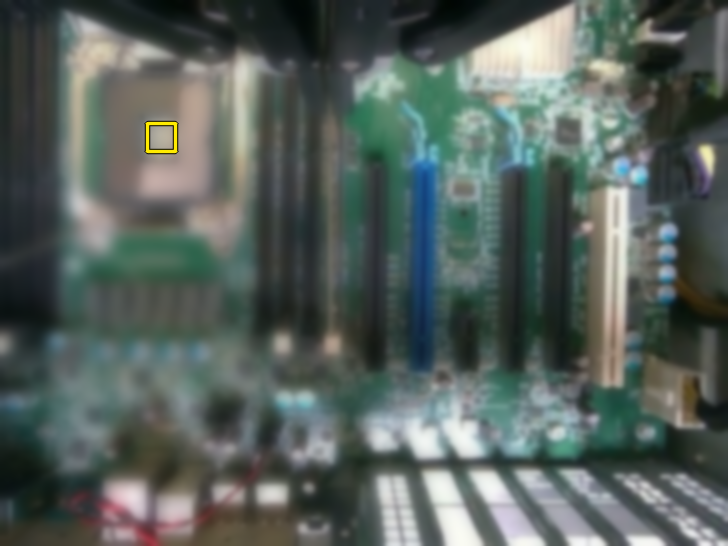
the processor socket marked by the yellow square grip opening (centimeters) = 4.9
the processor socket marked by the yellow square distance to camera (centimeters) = 19.5
